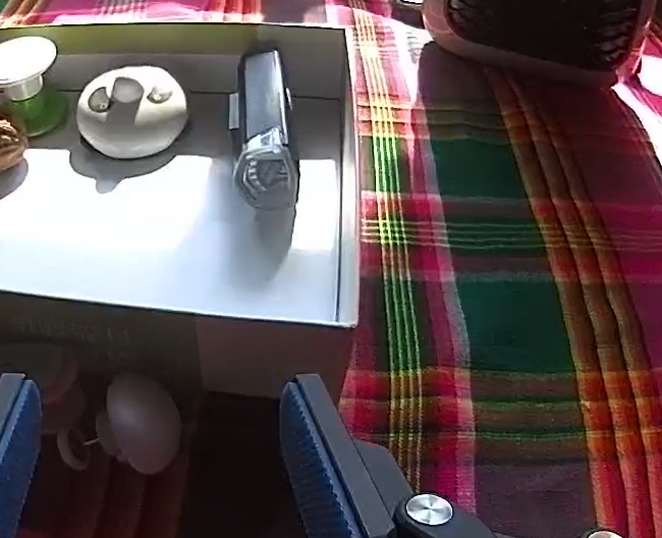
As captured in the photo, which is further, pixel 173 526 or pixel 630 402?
pixel 630 402

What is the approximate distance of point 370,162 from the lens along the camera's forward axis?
24.2 centimetres

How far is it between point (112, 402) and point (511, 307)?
0.414 ft

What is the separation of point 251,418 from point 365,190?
0.330ft

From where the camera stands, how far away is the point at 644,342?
193 millimetres

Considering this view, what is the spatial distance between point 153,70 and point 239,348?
13.5cm

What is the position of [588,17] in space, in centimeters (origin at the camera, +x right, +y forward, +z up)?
(12.4, 25.5, 10.8)

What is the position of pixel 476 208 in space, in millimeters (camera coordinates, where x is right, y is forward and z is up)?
(55, 228, 21)

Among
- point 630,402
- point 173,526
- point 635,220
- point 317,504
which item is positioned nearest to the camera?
point 317,504

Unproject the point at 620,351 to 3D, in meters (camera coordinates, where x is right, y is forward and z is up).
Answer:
(0.098, 0.191, -0.027)

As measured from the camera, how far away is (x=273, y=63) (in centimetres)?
23.0

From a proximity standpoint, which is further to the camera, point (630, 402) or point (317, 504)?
point (630, 402)

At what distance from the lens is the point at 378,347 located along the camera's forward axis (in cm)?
18.6

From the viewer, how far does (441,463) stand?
162 mm

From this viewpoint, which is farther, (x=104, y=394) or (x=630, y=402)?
(x=630, y=402)

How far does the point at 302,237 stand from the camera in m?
0.208

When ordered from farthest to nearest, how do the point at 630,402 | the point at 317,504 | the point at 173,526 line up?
the point at 630,402 > the point at 173,526 > the point at 317,504

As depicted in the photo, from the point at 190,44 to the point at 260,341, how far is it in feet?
0.497

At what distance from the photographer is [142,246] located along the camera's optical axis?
0.201 m

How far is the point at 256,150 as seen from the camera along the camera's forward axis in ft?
0.653

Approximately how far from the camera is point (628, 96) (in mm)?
296

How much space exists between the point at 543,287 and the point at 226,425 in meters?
0.114

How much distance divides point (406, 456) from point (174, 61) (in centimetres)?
18.3
